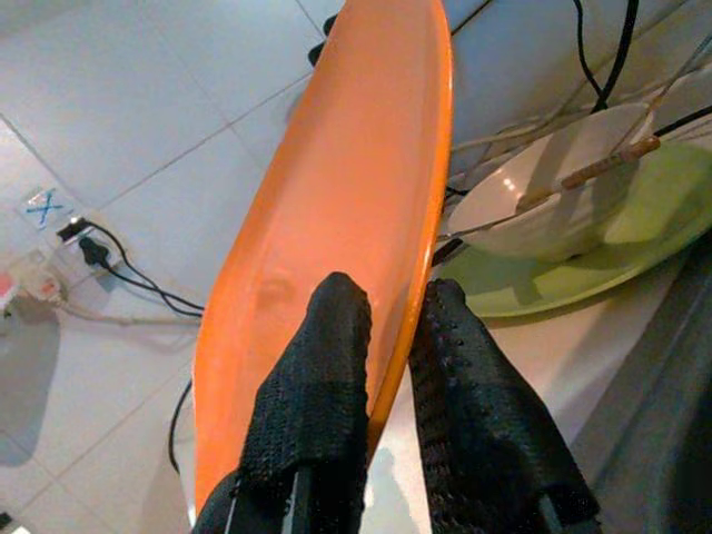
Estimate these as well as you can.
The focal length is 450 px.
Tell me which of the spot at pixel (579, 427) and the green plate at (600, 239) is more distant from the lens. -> green plate at (600, 239)
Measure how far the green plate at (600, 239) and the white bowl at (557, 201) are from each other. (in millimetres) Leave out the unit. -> 65
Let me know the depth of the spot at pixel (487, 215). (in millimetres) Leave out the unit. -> 379
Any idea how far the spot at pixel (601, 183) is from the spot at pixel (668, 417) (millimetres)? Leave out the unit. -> 134
